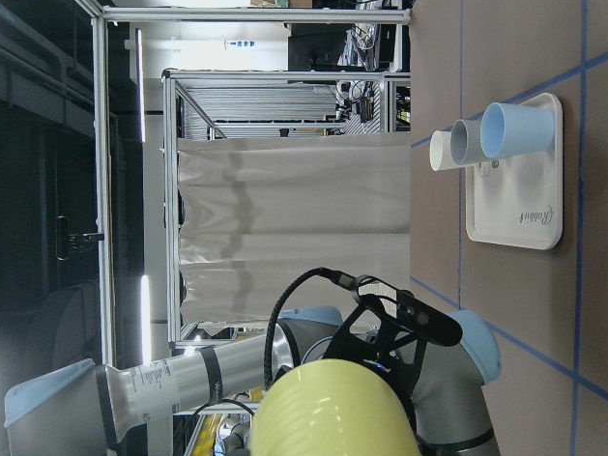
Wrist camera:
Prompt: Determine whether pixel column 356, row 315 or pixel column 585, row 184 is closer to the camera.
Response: pixel column 356, row 315

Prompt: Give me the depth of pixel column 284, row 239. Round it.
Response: 195 cm

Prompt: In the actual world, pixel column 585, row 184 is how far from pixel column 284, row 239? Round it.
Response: 147 cm

